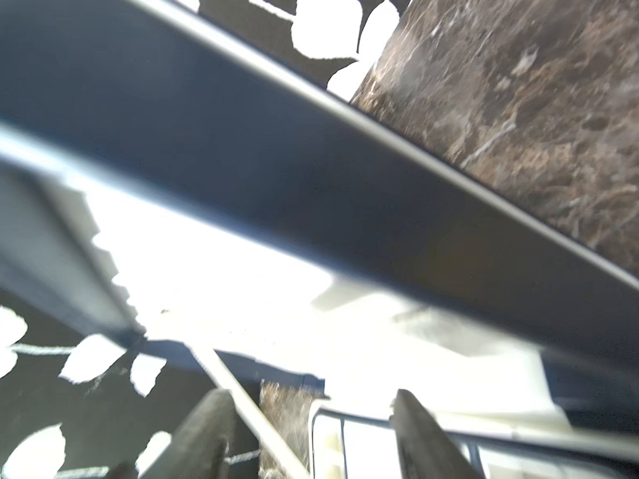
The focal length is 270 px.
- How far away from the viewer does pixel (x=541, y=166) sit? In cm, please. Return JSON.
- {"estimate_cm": 16.8}
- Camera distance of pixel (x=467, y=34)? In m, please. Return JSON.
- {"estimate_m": 0.228}
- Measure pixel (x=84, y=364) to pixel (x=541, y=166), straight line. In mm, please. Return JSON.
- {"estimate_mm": 767}
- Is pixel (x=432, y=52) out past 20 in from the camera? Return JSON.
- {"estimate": false}
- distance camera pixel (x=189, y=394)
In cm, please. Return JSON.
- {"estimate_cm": 59.0}
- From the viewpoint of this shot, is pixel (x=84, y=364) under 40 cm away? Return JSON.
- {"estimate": false}
